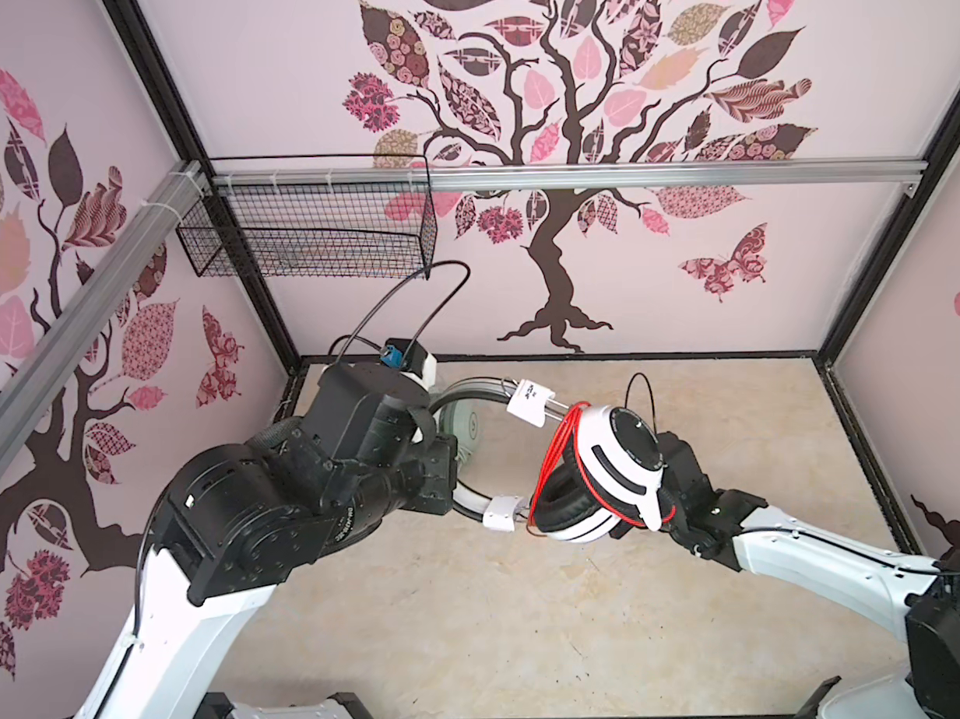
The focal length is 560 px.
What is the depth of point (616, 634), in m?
0.864
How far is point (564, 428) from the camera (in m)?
0.483
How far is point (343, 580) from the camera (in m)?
0.924
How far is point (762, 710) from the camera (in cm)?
80.0
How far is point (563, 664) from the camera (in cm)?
84.0
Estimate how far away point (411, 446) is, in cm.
48.2
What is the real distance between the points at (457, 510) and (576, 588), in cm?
42.1
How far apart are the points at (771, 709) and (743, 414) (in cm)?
54.8
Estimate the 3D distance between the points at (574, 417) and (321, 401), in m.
0.210
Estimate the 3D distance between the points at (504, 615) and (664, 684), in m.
0.258
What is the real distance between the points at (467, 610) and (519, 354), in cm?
57.8
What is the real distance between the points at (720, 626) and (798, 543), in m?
0.390
